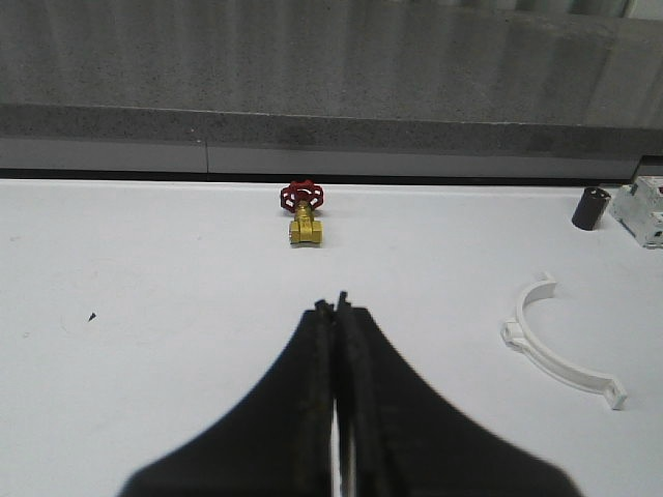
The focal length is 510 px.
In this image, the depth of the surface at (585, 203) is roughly 60.6cm.
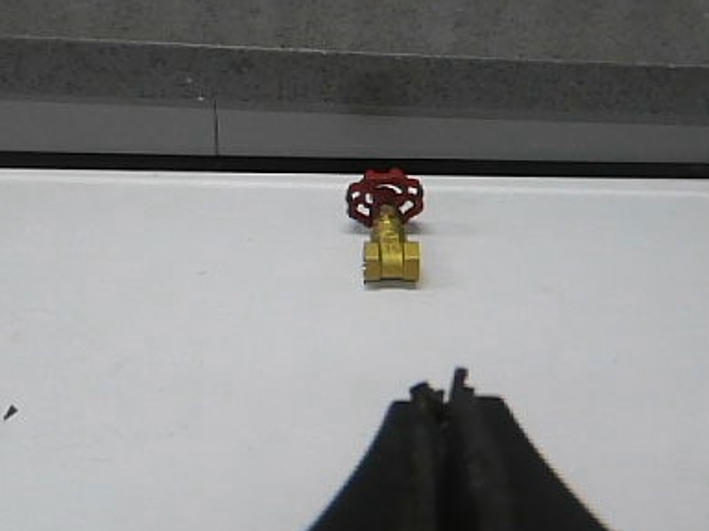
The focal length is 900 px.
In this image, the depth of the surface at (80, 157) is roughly 66.3cm.
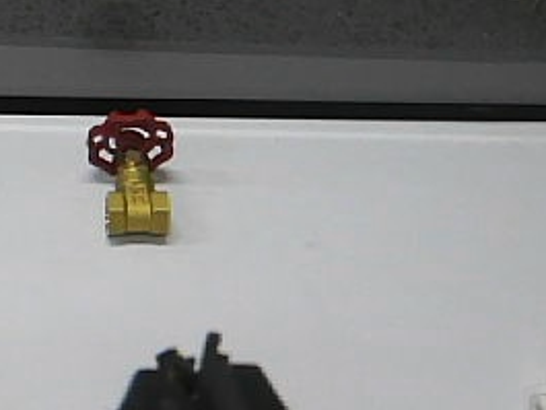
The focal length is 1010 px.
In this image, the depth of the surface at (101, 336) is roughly 49.4cm.
